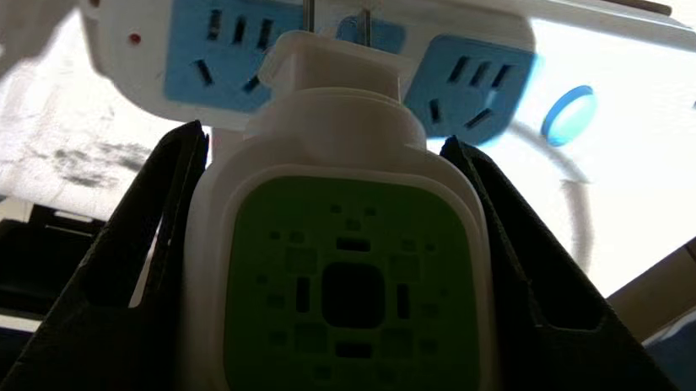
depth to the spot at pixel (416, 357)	7.5 cm
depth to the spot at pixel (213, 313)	7.2 cm
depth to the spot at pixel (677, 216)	25.3 cm
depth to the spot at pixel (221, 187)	8.2 cm
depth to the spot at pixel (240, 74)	14.4 cm
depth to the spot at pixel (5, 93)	16.7 cm
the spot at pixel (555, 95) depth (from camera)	16.4 cm
